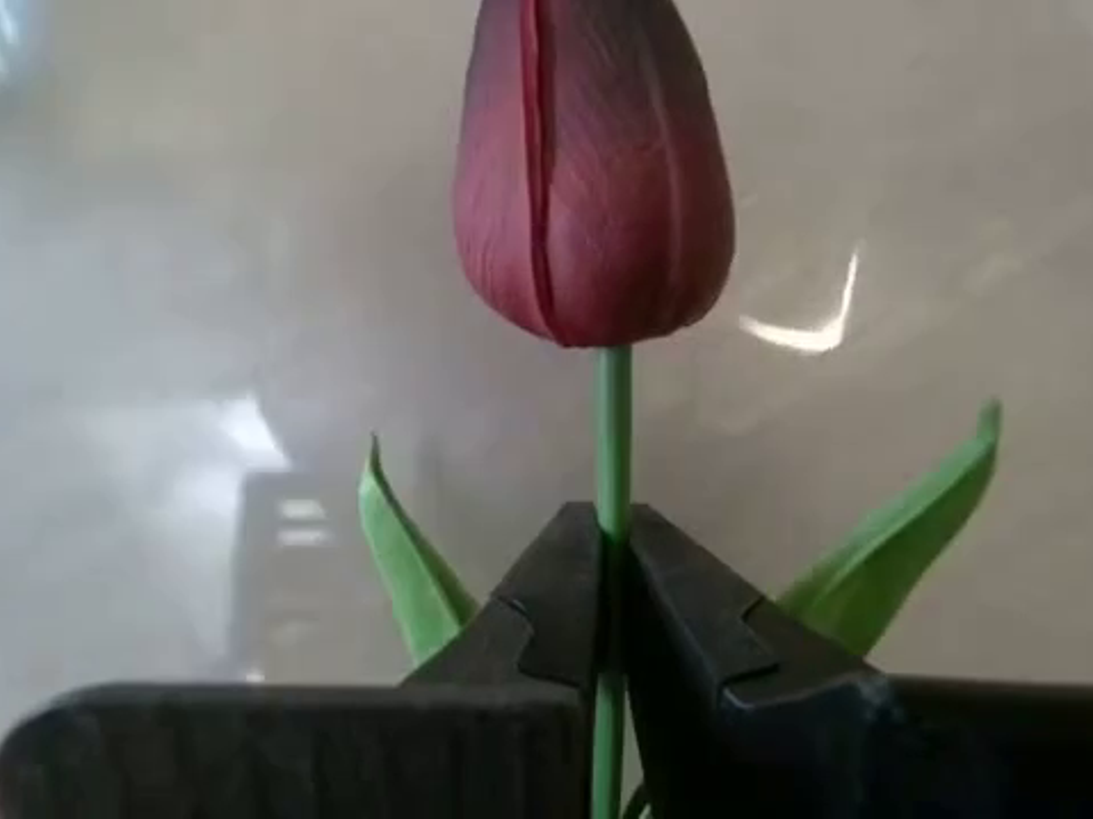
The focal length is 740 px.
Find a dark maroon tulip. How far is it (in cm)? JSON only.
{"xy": [592, 192], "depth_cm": 8.0}
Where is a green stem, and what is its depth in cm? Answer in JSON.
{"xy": [612, 384], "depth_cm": 9.2}
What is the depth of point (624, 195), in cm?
8.0
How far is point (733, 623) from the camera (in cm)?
6.9
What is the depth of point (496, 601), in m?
0.073
